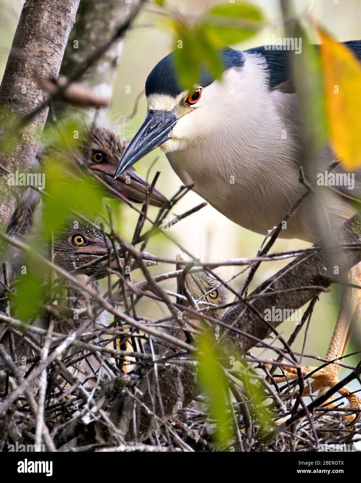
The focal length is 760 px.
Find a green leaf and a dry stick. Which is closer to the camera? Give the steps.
Green leaf: pixel (311, 91), depth ~ 57.0 cm
Dry stick: pixel (43, 389), depth ~ 68.7 cm
Compare the depths: 57.0 < 68.7
Closer to the camera: green leaf
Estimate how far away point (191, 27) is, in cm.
58.1
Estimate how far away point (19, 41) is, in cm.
94.3
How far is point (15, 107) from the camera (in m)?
0.904
